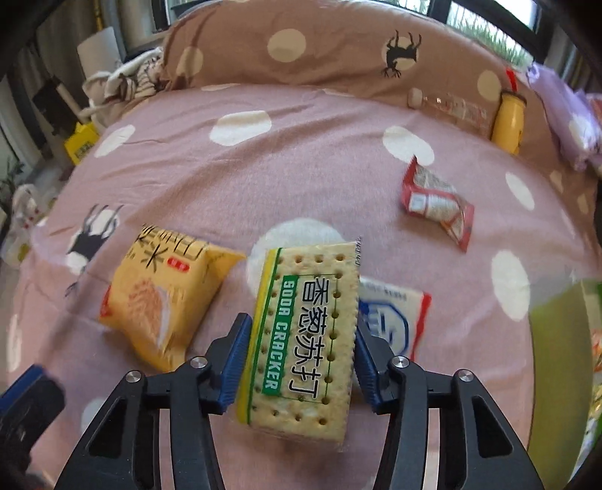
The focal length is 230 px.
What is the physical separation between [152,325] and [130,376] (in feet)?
0.15

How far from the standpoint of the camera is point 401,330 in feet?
0.40

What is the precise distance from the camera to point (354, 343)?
0.09 meters

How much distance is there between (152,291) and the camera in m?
0.11

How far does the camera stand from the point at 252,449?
9.7 cm

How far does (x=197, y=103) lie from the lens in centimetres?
25.9

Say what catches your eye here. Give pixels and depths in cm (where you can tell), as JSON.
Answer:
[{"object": "red-and-white snack packet", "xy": [436, 203], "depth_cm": 16.3}, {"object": "brown spotted pillow", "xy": [301, 49]}, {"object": "pink spotted bedsheet", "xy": [263, 170], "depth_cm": 19.2}, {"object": "white-blue packet", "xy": [391, 316], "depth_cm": 12.7}, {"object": "yellow bottle", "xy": [508, 120]}, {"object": "clear bottle", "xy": [447, 103]}]

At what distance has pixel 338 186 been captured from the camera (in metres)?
0.19

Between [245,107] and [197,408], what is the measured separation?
30.4 centimetres

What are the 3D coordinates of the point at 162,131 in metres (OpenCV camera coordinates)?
(-0.173, -0.159, 0.224)

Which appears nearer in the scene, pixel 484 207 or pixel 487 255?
pixel 487 255

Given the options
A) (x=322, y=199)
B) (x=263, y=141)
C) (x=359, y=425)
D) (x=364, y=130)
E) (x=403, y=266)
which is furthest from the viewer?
(x=364, y=130)

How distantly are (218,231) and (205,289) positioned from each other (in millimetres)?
53

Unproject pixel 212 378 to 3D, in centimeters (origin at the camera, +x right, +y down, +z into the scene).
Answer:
(-3.1, 4.3, 7.2)

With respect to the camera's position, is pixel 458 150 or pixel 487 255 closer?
pixel 487 255

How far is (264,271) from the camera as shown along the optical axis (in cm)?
12.5

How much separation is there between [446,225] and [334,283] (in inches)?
4.99

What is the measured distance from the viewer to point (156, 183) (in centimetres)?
18.1
